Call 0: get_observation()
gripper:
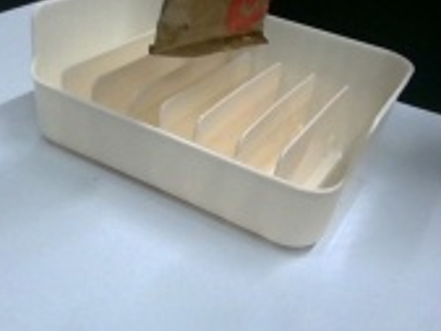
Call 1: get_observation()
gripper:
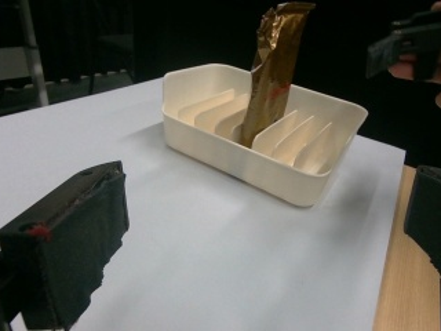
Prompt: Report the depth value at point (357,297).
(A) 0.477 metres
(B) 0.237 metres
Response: (B) 0.237 metres

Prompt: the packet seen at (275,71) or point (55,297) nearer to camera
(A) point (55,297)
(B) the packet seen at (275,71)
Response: (A) point (55,297)

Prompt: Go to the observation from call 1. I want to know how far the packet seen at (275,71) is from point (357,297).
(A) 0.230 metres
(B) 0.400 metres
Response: (A) 0.230 metres

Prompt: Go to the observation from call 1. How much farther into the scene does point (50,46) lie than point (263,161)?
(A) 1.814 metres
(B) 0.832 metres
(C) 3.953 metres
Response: (A) 1.814 metres

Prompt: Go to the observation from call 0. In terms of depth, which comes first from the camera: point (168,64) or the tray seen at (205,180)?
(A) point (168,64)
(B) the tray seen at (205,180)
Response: (B) the tray seen at (205,180)

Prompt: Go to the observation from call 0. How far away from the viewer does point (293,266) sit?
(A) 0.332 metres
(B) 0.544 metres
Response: (A) 0.332 metres

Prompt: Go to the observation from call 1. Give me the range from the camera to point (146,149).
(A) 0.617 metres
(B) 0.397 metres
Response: (B) 0.397 metres

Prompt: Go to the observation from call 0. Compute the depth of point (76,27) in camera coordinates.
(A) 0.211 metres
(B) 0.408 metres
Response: (B) 0.408 metres

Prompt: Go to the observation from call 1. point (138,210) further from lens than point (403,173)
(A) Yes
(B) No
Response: (B) No

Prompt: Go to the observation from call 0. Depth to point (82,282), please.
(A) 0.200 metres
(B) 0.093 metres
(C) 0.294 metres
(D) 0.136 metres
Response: (C) 0.294 metres

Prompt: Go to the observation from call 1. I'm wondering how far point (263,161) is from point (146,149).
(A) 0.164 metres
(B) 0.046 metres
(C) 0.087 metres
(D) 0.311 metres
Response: (A) 0.164 metres

